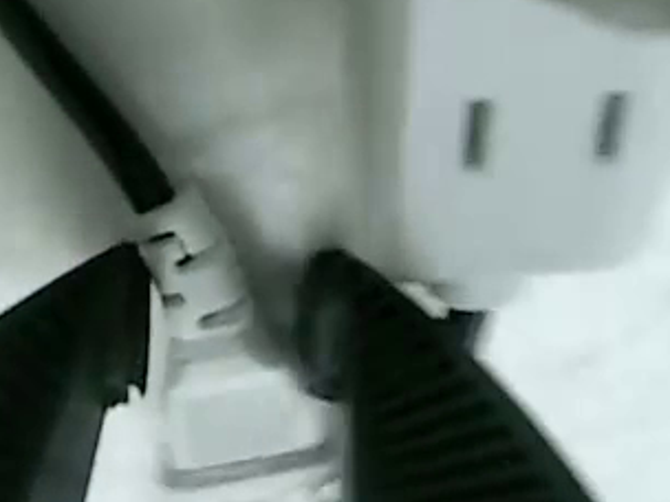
<question>So how far away from us is the spot at column 58, row 254 in this picture?
A: 11.2 centimeters
B: 20.4 centimeters
C: 36.9 centimeters</question>
<answer>A</answer>
<question>From this vantage point, how far off is the spot at column 60, row 148?
A: 35.6 centimeters
B: 5.7 centimeters
C: 10.4 centimeters
D: 19.3 centimeters</question>
<answer>C</answer>
<question>I need the actual distance from the spot at column 633, row 359 to the spot at column 58, row 254, not the on-screen one.
A: 6.8 centimeters
B: 4.6 centimeters
C: 10.2 centimeters</question>
<answer>A</answer>
<question>Let me check the distance from the spot at column 388, row 131 to the spot at column 60, row 148.
A: 0.4 centimeters
B: 0.8 centimeters
C: 3.6 centimeters
D: 1.7 centimeters</question>
<answer>C</answer>
